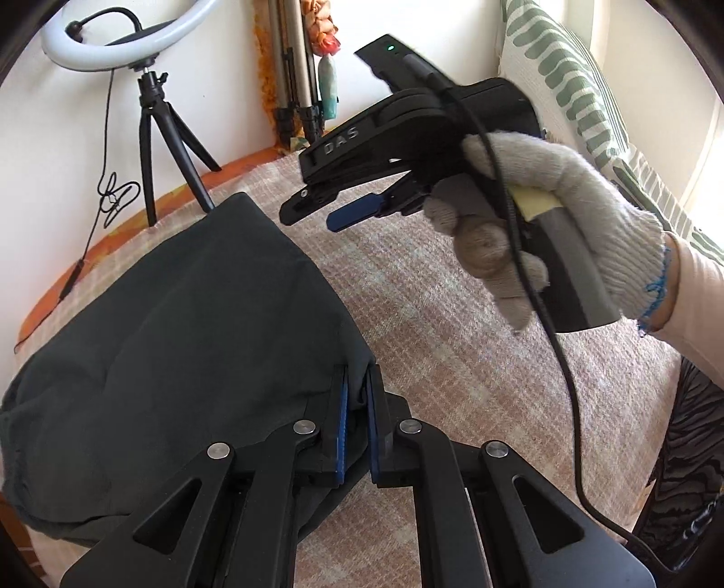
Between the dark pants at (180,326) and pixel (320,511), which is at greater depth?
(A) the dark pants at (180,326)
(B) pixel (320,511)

A

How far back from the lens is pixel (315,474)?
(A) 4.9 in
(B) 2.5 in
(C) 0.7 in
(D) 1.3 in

B

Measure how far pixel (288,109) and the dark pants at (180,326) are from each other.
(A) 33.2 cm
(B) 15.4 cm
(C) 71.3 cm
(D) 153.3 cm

A

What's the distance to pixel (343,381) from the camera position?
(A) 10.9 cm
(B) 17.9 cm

A

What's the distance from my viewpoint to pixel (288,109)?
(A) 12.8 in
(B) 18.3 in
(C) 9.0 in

A

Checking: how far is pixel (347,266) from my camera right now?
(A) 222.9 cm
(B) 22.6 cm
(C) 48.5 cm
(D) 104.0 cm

B

